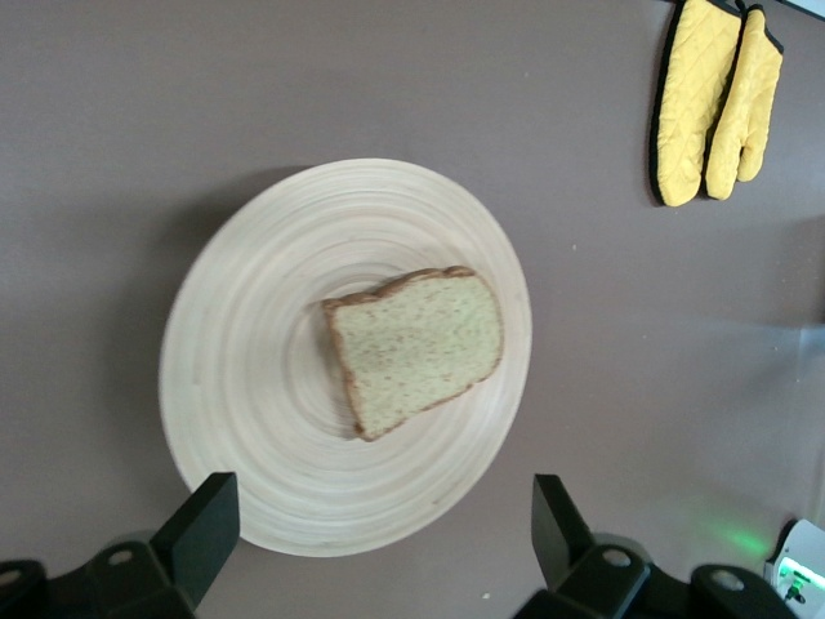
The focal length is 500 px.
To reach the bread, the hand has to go right.
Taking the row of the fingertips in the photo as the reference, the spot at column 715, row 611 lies below it.
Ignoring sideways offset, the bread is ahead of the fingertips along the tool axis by 9 inches.
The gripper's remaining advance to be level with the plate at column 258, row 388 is 7 inches.
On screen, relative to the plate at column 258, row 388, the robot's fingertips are lower.
